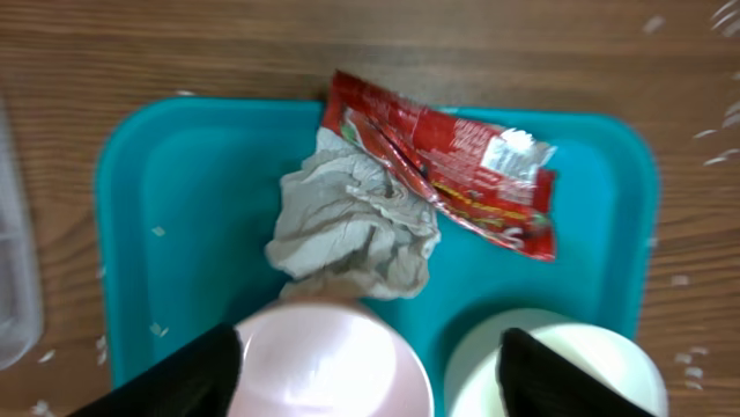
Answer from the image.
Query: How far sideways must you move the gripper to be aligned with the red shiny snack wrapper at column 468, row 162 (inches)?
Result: 2.1 inches to the right
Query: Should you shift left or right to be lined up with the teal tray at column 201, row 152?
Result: Left
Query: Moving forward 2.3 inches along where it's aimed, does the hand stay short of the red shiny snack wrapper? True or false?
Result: True
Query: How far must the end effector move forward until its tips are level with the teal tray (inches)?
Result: 4.8 inches
